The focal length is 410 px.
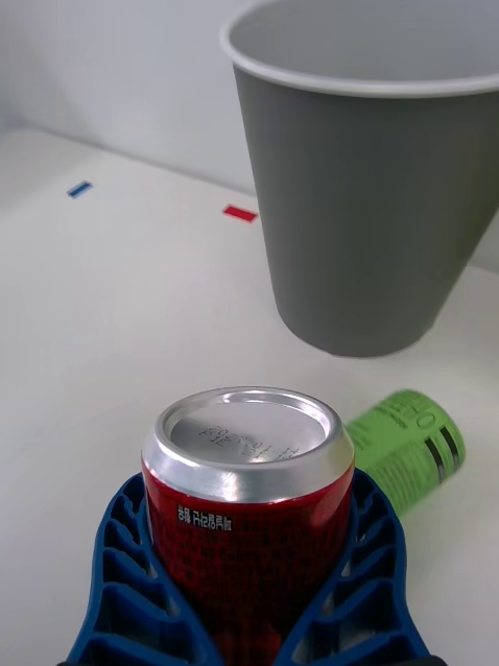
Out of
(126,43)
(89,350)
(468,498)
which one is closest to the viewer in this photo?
(468,498)

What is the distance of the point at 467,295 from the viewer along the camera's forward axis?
396 mm

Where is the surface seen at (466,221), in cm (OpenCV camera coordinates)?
(13.0, -6.7, 24.5)

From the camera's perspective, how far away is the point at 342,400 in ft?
1.105

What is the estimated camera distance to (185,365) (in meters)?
0.372

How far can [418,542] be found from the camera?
267mm

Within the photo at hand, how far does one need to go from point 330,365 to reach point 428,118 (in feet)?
0.719

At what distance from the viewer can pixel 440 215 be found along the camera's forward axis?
0.231 m

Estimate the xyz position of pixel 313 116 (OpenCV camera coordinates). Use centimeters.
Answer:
(3.0, -10.2, 19.3)

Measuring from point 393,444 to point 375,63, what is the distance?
294mm

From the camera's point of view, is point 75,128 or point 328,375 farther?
point 75,128

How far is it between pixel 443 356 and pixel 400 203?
0.184 m

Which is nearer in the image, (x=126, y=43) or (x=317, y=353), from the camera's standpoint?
(x=317, y=353)

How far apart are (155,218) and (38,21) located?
1.061ft

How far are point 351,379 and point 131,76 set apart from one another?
469mm

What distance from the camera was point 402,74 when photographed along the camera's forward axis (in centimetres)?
32.5

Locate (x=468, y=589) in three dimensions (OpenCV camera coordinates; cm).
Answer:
(13.4, 15.7, 24.9)

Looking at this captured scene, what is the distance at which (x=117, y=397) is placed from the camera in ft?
1.172

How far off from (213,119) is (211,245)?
156 mm

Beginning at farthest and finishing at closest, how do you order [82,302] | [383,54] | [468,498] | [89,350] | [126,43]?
[126,43] > [82,302] > [89,350] > [383,54] > [468,498]

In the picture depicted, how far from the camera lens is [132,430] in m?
0.335

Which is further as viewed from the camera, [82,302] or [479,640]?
[82,302]

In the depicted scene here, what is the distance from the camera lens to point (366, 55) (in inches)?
12.67
